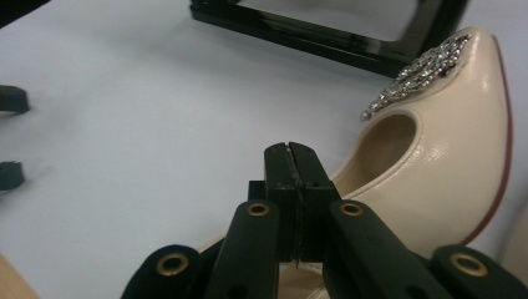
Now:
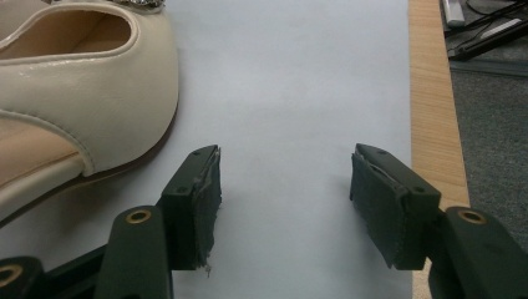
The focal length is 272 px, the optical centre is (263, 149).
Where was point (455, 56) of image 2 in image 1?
out of view
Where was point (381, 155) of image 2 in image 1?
on the gripper
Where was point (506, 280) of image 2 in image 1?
on the gripper
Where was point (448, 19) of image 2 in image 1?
out of view
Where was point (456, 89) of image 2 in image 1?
out of view
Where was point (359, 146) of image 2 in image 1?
on the gripper
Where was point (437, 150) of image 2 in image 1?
out of view
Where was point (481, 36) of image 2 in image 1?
out of view
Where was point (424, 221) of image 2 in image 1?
on the gripper
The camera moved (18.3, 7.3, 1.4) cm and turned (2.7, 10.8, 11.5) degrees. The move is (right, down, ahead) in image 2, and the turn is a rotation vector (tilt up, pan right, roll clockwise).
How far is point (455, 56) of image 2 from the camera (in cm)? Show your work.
In image 1: out of view, so can't triangulate
Estimated depth: about 111.2 cm
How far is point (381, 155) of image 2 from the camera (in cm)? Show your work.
In image 1: it moves with the camera, so can't triangulate
Estimated depth: about 8.6 cm
